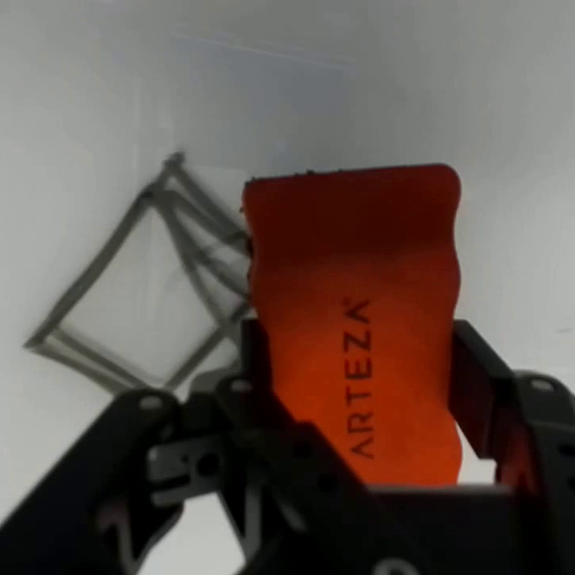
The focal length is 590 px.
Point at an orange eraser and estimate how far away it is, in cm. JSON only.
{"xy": [351, 247], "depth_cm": 15.3}
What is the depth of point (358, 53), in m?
0.21
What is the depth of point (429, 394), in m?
0.16
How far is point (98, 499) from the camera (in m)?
0.09
